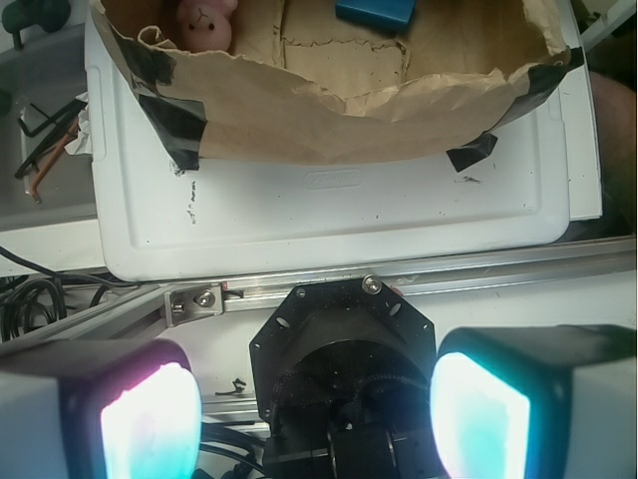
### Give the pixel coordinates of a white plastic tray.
(329, 214)

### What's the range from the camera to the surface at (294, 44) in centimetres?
about 27.5 cm

